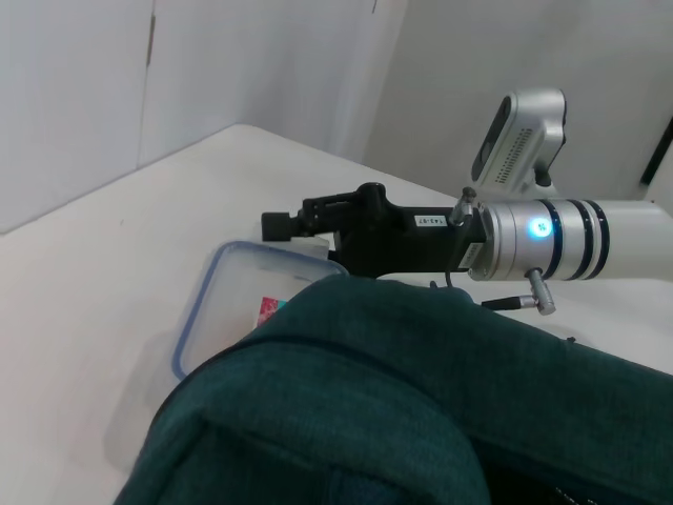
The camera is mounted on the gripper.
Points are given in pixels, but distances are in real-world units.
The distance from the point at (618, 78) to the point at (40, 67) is 1286 mm.
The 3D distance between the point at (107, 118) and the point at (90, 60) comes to 60 mm.
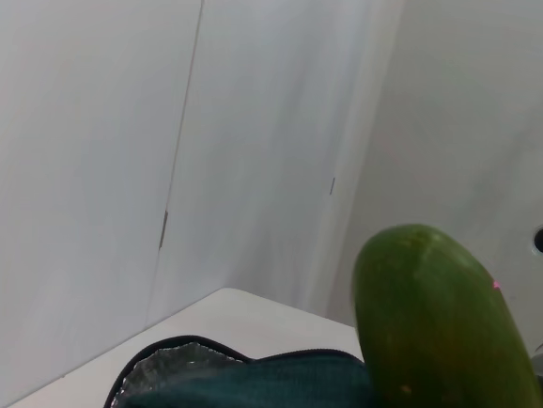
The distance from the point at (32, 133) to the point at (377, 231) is 1277 mm.
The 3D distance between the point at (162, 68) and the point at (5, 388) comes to 304 mm.
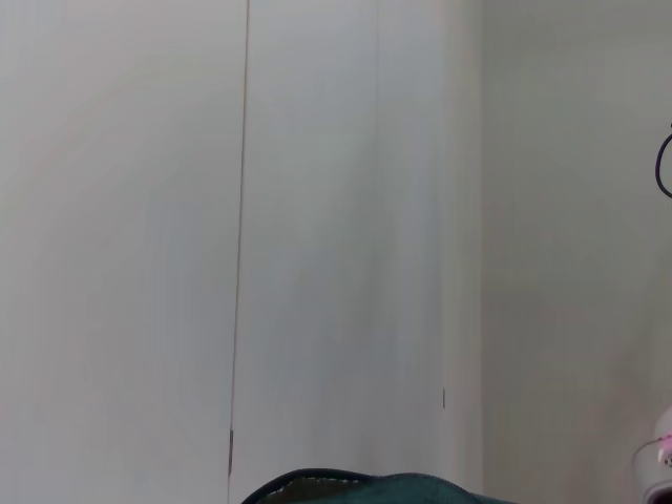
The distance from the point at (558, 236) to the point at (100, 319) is 1262 mm.
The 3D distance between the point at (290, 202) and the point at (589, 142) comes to 1039 mm.
